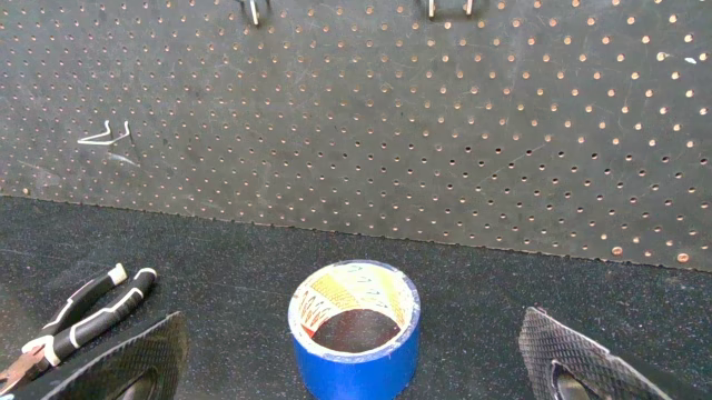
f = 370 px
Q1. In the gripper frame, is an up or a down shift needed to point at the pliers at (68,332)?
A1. down

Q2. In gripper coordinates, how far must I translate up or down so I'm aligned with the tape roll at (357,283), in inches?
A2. down by 5 inches

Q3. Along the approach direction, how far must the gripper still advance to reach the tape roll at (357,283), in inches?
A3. about 6 inches

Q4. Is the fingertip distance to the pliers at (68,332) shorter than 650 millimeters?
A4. yes

